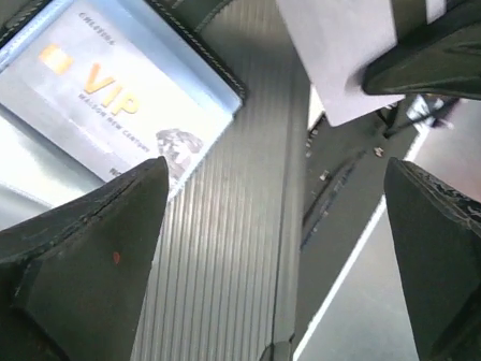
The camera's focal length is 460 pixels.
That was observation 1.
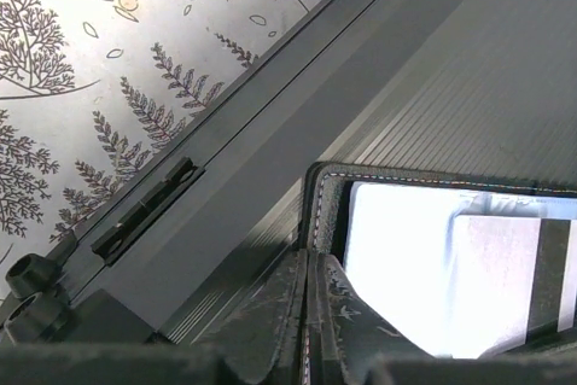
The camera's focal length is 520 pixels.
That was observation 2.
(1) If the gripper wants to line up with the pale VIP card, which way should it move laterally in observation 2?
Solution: right
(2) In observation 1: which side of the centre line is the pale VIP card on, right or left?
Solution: left
